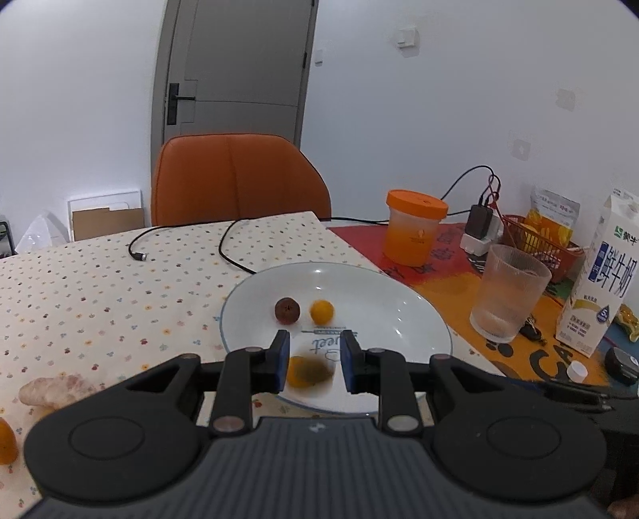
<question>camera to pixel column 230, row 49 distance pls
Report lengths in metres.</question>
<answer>1.25 metres.</answer>
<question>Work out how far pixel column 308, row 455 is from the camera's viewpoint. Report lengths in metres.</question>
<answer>0.05 metres.</answer>
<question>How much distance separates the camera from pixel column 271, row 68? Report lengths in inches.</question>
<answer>56 inches.</answer>
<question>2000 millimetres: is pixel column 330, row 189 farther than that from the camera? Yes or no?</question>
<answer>No.</answer>
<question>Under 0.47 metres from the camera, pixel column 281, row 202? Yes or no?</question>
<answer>No.</answer>
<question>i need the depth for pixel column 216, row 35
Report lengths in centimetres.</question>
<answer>118 centimetres.</answer>
